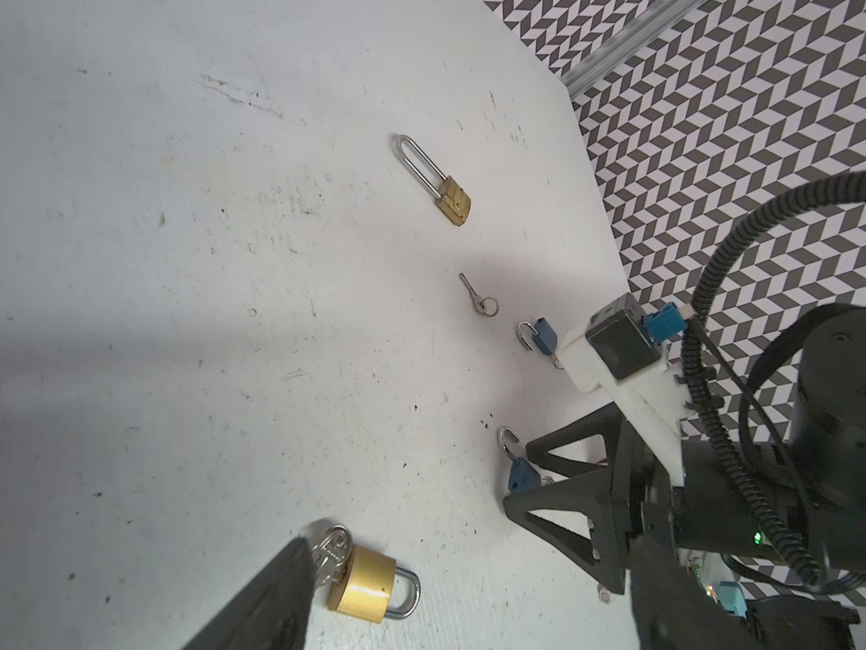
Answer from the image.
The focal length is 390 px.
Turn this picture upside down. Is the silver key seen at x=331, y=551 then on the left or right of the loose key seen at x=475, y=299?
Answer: right
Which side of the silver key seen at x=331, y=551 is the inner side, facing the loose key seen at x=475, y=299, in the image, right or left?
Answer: right
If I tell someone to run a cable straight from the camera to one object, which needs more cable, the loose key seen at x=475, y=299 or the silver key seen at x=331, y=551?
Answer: the loose key
